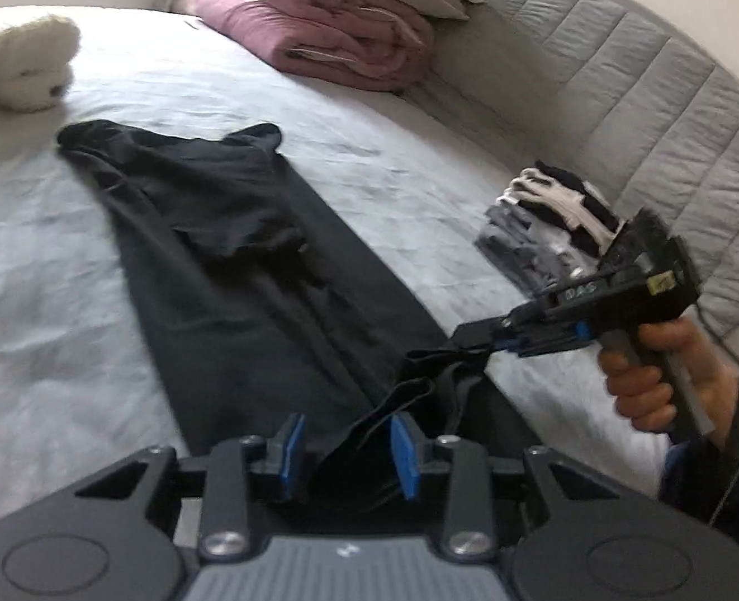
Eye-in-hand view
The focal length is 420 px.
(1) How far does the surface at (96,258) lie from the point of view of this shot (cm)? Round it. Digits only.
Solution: 23
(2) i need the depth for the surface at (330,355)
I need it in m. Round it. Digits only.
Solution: 0.26
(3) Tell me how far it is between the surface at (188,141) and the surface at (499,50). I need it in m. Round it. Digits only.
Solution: 1.01
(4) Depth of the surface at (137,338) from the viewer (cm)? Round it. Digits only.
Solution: 20
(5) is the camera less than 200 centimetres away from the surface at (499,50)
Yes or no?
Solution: Yes
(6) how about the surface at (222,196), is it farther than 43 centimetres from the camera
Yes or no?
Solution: No
